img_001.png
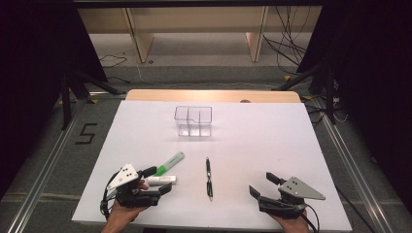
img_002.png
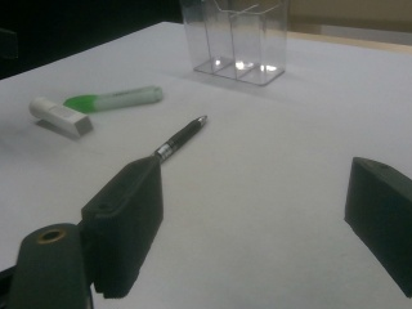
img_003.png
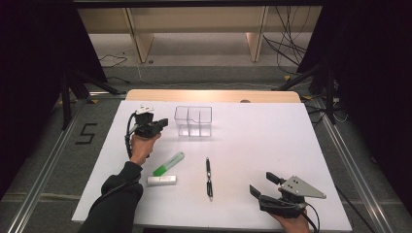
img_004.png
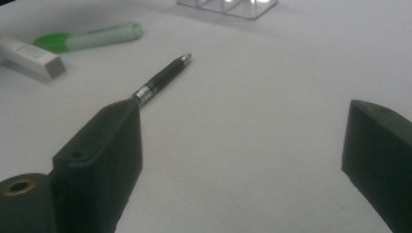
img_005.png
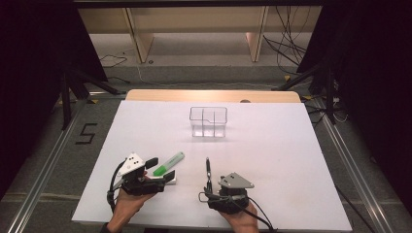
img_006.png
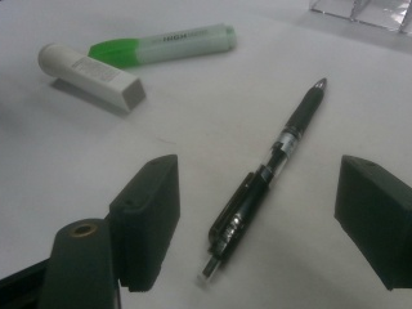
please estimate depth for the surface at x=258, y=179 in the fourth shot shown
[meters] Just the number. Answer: 0.190
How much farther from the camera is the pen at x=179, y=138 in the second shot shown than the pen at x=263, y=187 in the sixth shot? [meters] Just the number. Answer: 0.129
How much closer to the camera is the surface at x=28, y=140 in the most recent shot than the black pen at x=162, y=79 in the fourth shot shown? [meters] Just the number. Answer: 0.067
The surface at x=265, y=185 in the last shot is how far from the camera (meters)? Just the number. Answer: 0.143
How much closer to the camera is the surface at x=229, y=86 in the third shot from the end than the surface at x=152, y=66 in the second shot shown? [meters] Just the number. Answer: 0.195
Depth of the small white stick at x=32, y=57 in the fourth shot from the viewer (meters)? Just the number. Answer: 0.303
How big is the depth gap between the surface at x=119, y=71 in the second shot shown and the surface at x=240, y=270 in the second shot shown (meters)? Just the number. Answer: 0.290
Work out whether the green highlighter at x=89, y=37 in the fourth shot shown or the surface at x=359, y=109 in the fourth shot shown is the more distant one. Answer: green highlighter at x=89, y=37 in the fourth shot shown
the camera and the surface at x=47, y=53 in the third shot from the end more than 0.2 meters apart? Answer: yes
